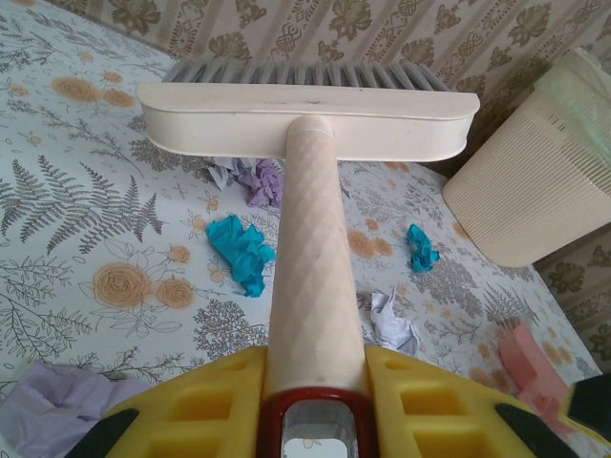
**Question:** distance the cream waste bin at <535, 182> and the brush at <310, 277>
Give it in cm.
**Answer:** 61.3 centimeters

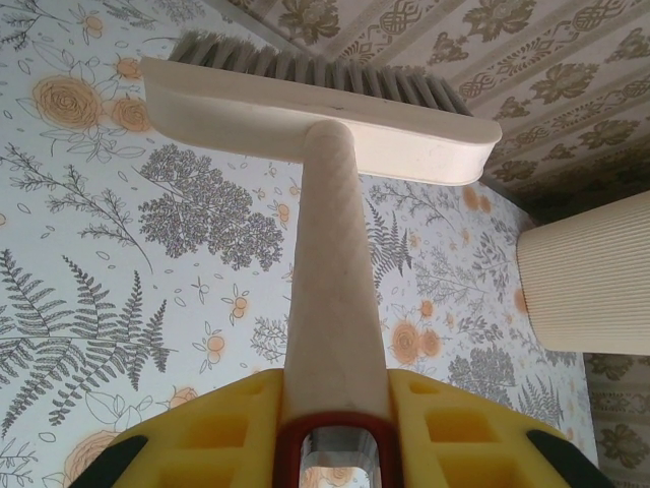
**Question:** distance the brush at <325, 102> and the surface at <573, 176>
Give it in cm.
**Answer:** 64.9 centimeters

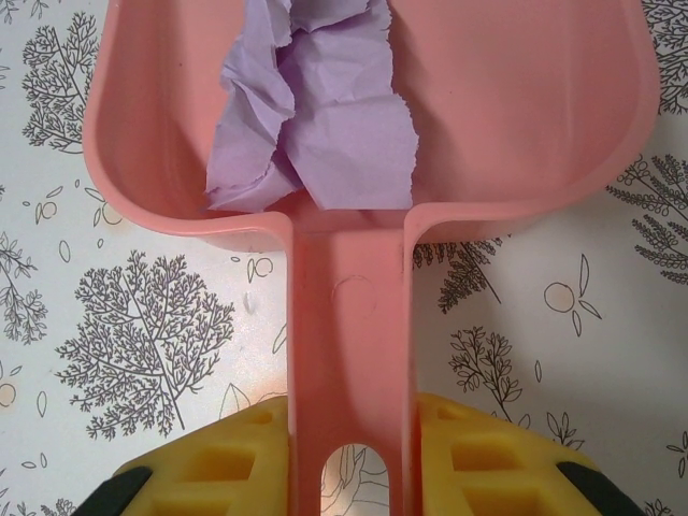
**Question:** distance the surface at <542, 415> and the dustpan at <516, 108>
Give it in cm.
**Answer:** 8.8 centimeters

